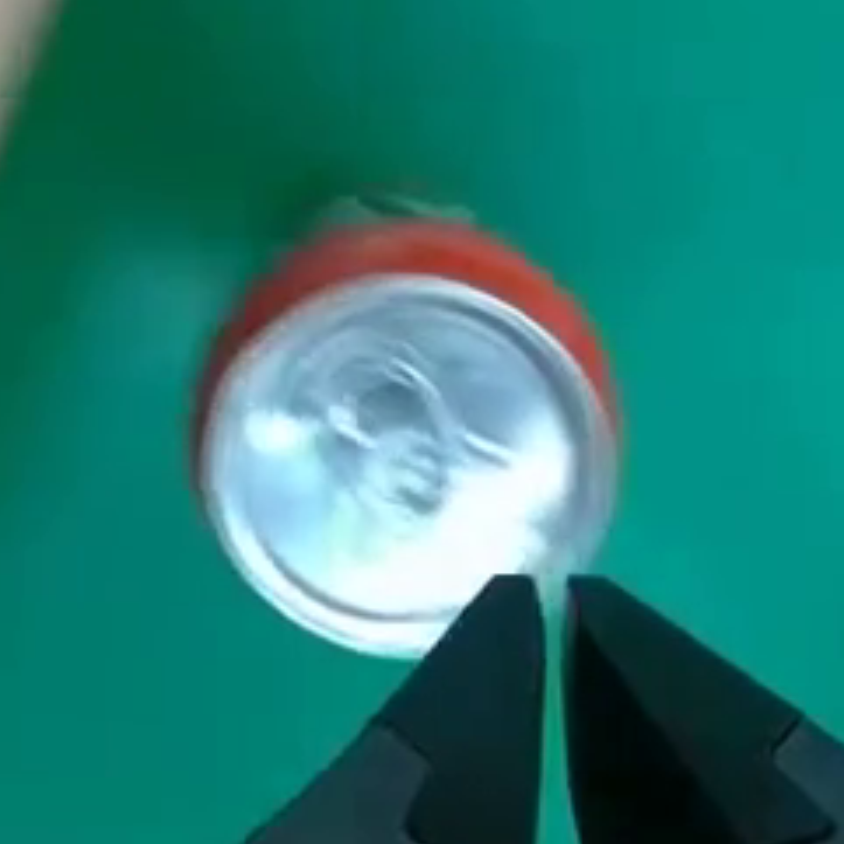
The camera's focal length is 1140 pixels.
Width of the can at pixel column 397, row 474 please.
0.061 m
